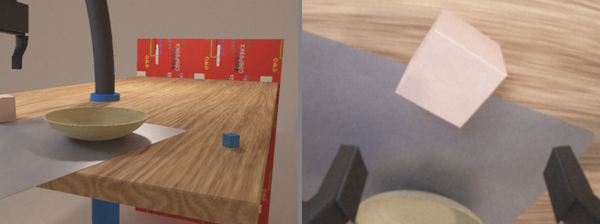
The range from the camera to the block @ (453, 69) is 14.3cm.
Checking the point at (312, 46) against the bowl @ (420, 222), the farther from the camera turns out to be the bowl @ (420, 222).
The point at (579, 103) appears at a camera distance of 21.0cm.
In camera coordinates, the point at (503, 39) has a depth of 18.1cm.
